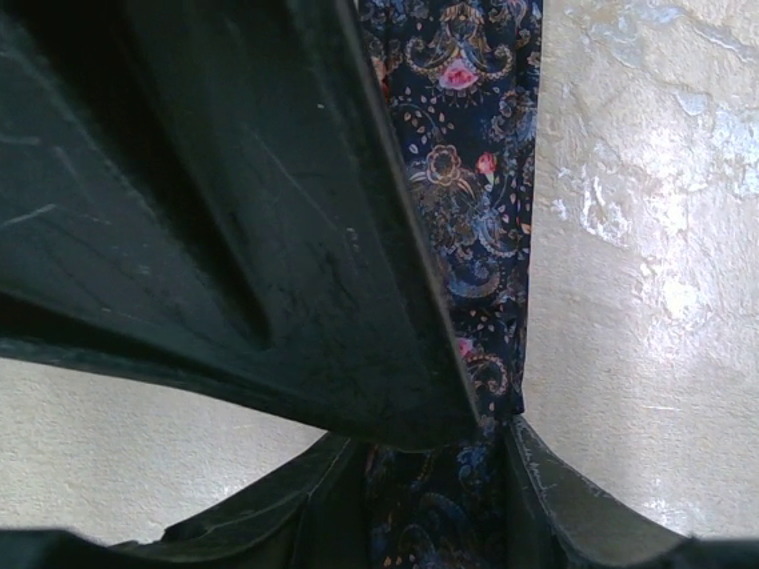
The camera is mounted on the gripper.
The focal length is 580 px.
[request] What about the fabric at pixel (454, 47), within 20 cm of the jaw tips? (yes/no)
[reply] Yes.
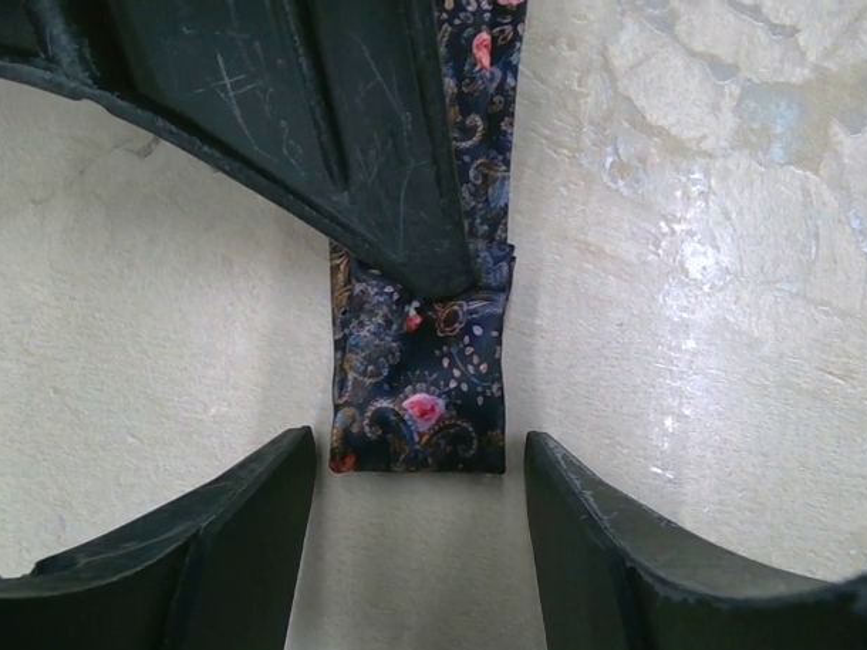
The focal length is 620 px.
[request] What about the fabric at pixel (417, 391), within 3 cm of the jaw tips? (yes/no)
[reply] Yes.
